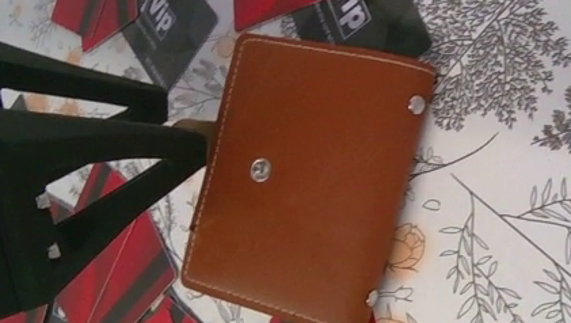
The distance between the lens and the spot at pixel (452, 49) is 21.3 cm.
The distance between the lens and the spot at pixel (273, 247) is 22.5 cm.
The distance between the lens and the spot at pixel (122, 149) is 20.8 cm.
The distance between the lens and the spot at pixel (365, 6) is 24.2 cm.
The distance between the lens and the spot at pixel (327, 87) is 22.3 cm.
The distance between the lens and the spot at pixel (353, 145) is 21.5 cm.
